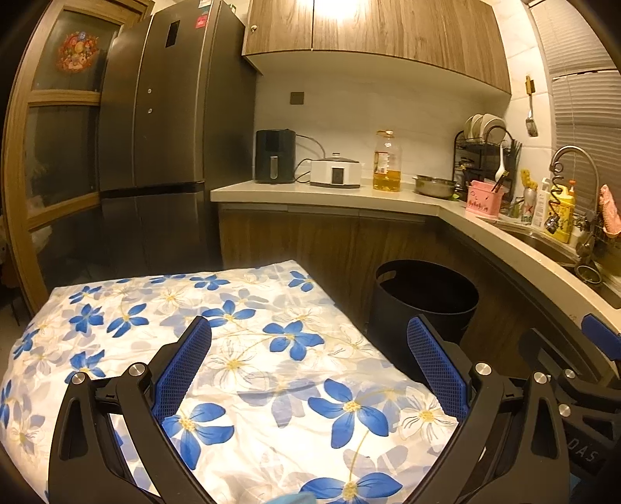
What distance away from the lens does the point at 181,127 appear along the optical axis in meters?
0.744

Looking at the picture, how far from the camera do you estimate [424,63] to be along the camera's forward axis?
80.9cm

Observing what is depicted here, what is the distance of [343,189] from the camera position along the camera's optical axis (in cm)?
109.3

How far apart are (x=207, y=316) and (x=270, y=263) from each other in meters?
0.665

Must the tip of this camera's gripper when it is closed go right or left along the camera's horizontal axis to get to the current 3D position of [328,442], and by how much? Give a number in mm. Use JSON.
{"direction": "right", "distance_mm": 23}

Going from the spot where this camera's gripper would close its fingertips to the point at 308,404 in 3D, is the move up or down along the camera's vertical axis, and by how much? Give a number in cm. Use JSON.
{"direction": "down", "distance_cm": 15.3}

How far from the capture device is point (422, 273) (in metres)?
0.523

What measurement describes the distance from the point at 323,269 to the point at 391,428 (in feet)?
2.739

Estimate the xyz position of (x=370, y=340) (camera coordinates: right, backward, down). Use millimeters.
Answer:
(124, -451, 174)

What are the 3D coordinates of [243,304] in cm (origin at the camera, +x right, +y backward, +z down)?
(-12.9, -45.8, 10.1)

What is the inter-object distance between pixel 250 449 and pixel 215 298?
1.062 feet

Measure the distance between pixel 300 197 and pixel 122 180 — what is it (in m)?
0.871

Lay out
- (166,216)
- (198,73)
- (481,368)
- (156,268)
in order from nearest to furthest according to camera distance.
(481,368)
(198,73)
(166,216)
(156,268)

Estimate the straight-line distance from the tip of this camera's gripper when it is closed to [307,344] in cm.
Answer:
26.0

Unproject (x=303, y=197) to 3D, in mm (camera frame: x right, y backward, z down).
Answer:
(-21, -925, -219)

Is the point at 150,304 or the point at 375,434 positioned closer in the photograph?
the point at 375,434

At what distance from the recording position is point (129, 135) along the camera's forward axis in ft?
2.498

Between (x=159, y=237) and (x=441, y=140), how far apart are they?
167.9cm

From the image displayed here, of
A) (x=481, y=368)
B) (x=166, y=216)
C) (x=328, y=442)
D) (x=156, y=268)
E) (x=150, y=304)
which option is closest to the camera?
(x=481, y=368)

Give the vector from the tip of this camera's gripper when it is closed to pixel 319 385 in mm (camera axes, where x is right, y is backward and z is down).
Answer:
(14, -156, 141)

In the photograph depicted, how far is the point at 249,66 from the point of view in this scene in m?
1.047

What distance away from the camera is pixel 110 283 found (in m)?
0.463

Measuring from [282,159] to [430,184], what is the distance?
2.656 feet

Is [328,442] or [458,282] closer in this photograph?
[328,442]

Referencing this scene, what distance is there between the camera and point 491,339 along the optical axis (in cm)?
46.7

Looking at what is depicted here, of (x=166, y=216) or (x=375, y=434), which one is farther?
(x=166, y=216)

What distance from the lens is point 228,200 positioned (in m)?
0.956
